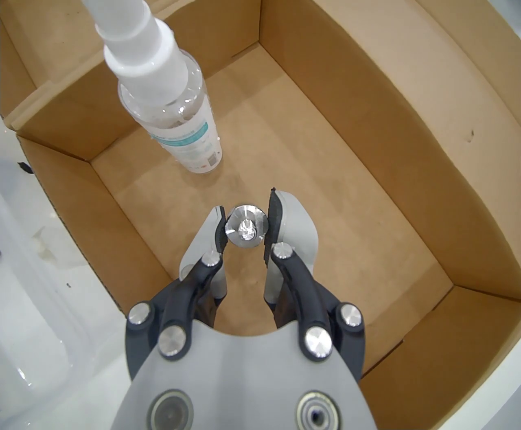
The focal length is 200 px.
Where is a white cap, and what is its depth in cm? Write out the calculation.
Position in the image: (153, 68)
Edges: (105, 60), (172, 31)
Size in pixels = sqrt((172 - 105)^2 + (60 - 31)^2) = 73 px
Actual size ≈ 2.6 cm
Distance from the camera = focal length * actual size / size in pixels = 200 * 2.6 / 73 = 7.1 cm
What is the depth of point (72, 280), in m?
0.170
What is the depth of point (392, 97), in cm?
12.3
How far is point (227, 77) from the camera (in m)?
0.184
